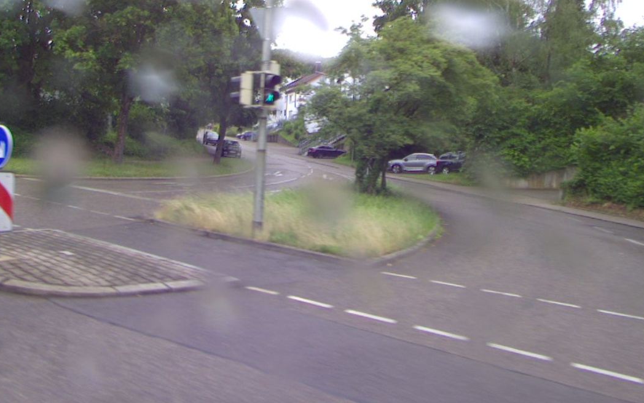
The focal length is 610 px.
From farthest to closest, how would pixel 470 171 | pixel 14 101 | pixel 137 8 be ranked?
pixel 470 171 > pixel 14 101 > pixel 137 8

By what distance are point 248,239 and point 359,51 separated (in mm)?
9069

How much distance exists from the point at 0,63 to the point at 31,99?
8.96ft

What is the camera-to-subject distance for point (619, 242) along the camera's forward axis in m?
17.7

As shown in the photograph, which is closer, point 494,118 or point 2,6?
point 2,6

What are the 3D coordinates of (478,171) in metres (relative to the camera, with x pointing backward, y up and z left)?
(-37.12, 1.72, -9.19)

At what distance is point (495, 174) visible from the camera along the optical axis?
3694 cm

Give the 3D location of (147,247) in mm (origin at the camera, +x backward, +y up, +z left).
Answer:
(-8760, -645, 2571)

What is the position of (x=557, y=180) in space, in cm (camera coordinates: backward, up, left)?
(-3621, 122, -1331)

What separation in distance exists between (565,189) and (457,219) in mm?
12331

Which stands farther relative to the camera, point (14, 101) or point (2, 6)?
point (14, 101)

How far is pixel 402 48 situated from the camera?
18030 mm

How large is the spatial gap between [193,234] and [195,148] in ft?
117

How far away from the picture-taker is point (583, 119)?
119 feet

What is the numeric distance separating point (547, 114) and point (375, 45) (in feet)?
71.0

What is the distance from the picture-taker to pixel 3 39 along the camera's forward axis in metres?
22.8

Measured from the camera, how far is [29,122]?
89.5ft

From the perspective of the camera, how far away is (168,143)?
1629 inches

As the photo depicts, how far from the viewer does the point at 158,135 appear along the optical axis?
4077 centimetres

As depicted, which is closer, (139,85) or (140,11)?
(140,11)

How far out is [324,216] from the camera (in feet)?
42.1

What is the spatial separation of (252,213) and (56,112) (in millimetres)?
21345

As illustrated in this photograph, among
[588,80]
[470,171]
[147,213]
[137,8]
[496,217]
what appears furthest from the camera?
[470,171]
